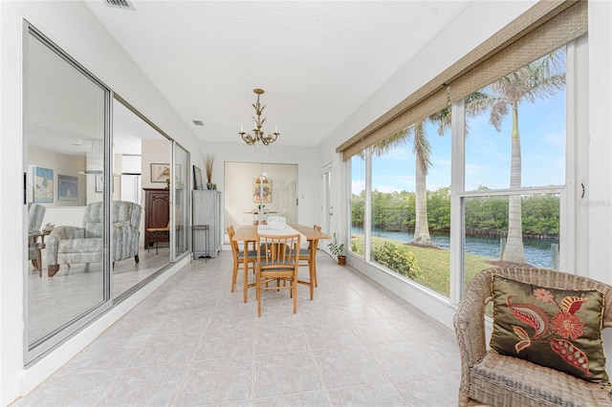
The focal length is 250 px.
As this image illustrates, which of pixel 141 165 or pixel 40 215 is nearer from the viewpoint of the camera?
pixel 40 215

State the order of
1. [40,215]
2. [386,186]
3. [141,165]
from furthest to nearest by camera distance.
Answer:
[141,165], [386,186], [40,215]

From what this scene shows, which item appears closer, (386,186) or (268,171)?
(386,186)

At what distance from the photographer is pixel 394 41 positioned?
2.37 metres

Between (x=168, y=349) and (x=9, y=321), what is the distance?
916mm

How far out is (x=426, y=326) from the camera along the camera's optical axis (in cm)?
228

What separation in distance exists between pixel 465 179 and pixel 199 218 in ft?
15.6

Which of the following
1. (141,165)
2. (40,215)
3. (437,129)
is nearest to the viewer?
(40,215)

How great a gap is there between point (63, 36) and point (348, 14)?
6.93 ft

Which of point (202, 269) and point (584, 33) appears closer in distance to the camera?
point (584, 33)

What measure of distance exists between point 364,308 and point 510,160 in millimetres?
1894

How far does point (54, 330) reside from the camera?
67.8 inches

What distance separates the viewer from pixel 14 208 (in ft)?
4.59

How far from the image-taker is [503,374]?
108 centimetres

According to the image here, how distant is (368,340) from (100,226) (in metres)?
2.55

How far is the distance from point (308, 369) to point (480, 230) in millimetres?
1720

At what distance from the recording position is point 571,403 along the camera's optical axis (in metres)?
0.93

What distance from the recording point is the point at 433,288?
8.63 feet

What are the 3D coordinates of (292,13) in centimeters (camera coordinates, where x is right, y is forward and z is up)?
(-11, 201, 154)

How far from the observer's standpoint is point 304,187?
262 inches

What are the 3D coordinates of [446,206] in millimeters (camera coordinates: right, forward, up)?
(1373, 2434, -33)

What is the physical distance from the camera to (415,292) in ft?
8.90

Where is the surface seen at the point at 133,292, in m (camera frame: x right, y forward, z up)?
(-1.87, 2.70, -0.97)
